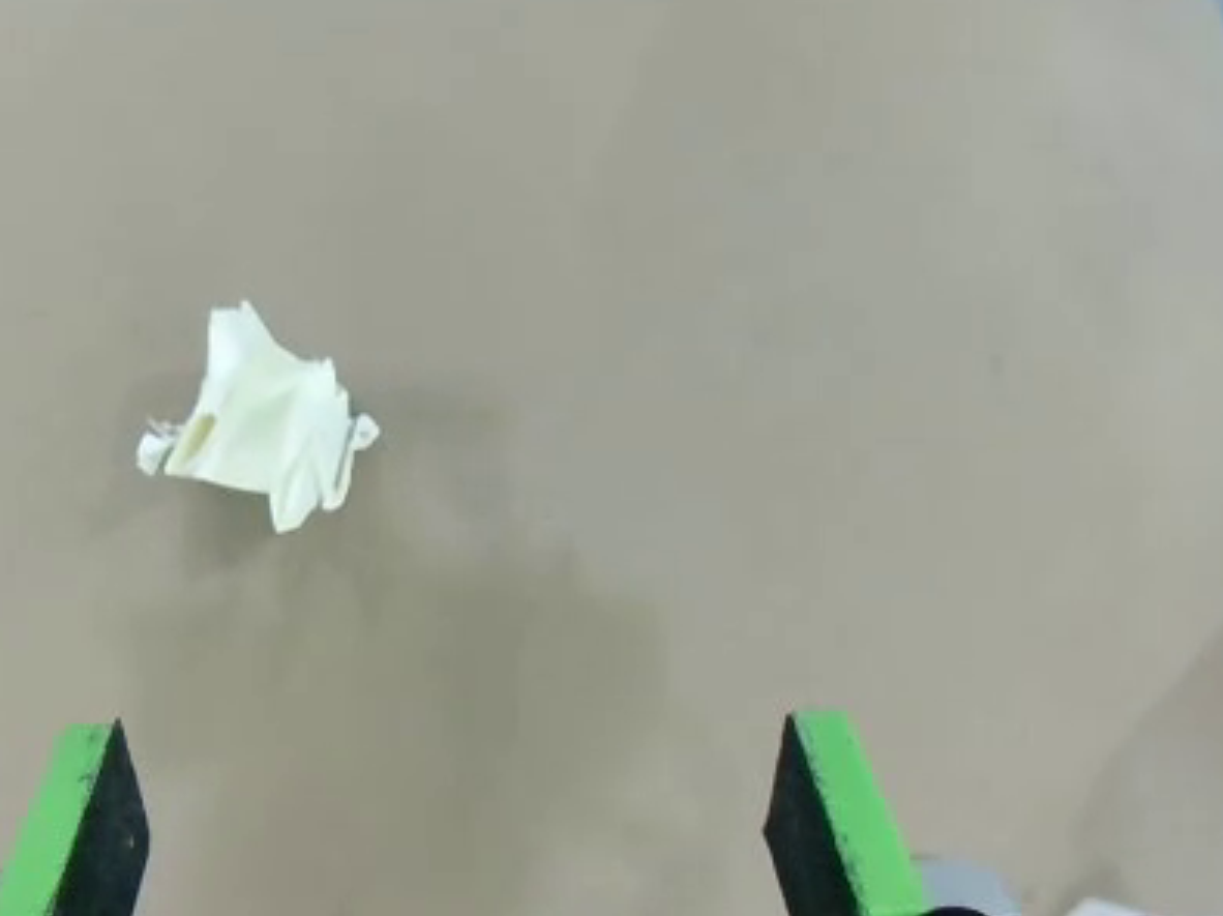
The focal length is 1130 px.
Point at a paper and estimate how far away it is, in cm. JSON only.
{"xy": [271, 430], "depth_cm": 32.9}
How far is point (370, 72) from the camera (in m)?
0.354
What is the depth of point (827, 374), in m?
0.358
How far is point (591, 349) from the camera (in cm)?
35.3
